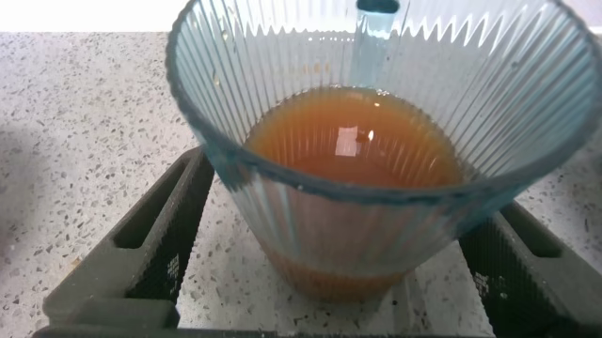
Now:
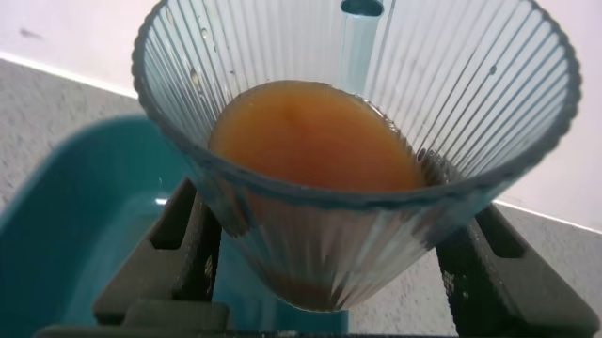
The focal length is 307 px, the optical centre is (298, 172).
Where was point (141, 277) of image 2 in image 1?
on the gripper
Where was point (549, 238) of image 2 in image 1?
out of view
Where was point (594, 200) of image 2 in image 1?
out of view
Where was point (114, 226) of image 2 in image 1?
out of view
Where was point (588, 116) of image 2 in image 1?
out of view
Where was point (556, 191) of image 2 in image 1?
out of view
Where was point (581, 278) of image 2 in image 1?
out of view
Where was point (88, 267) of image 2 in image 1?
out of view
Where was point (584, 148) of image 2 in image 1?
out of view
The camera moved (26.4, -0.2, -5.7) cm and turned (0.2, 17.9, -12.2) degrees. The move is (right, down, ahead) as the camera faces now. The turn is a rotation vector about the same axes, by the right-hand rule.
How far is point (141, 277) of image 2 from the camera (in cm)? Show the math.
In image 1: it moves with the camera, so can't triangulate
Depth by eye: about 7.0 cm
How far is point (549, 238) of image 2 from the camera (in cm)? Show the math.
In image 1: out of view, so can't triangulate
Depth by eye: about 46.8 cm
